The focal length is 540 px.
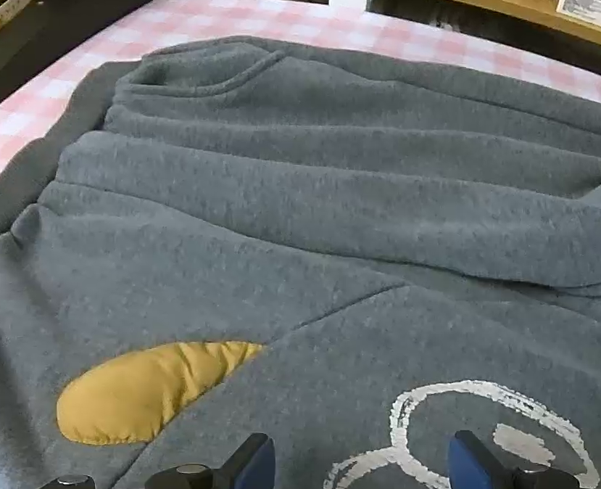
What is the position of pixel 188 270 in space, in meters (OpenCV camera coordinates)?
(-0.048, 0.011, 0.228)

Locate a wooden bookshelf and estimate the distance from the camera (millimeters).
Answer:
(555, 22), 455 millimeters

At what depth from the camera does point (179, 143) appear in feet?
0.906

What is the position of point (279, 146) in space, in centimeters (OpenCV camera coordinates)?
(-1.1, -5.1, 27.7)

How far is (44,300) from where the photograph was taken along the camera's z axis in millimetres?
221

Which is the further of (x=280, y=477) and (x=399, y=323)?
(x=399, y=323)

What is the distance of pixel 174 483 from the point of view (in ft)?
0.299

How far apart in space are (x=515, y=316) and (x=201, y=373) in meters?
0.130

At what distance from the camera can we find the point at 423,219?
24.0 cm

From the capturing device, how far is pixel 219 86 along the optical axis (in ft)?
1.009

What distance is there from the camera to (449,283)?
0.741 ft

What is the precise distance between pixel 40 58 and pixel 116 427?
1.175 ft

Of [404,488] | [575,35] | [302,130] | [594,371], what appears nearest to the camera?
[404,488]

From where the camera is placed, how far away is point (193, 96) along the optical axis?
0.987 feet

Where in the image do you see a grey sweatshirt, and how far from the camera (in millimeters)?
(362, 220), 239 millimeters

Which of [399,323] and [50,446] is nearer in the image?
[50,446]

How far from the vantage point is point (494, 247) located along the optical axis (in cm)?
22.4

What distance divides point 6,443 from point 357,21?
44.9 cm

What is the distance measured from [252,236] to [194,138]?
72 mm
